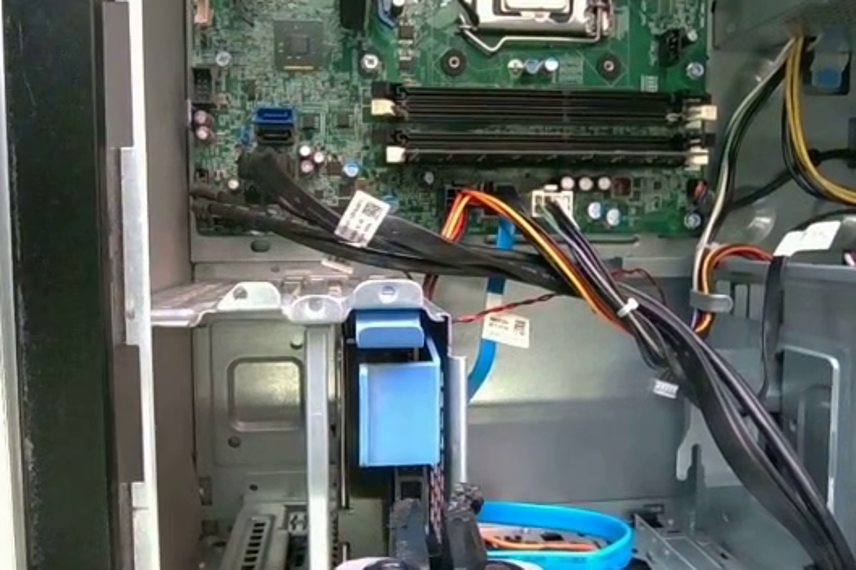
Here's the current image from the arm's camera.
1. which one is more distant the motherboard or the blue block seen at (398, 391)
the motherboard
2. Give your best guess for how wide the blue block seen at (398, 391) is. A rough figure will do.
2 centimetres
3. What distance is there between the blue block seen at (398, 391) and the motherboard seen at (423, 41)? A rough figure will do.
19 centimetres
